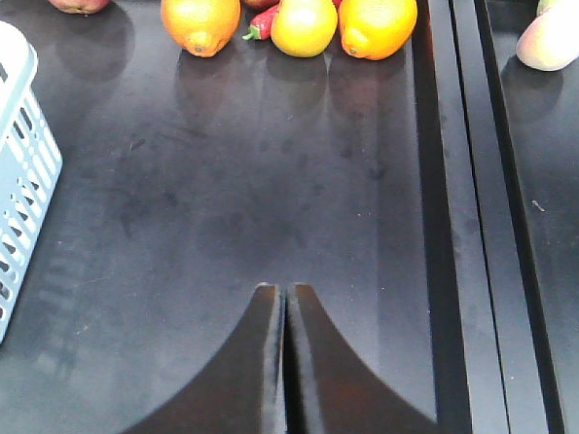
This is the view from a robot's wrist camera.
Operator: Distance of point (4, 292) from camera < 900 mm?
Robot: Yes.
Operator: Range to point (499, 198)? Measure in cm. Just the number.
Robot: 41.2
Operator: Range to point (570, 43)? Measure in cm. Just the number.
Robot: 53.9
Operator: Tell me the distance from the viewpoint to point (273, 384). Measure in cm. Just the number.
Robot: 7.7
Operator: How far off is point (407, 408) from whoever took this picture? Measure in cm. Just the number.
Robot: 7.0
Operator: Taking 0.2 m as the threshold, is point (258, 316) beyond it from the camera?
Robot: No.
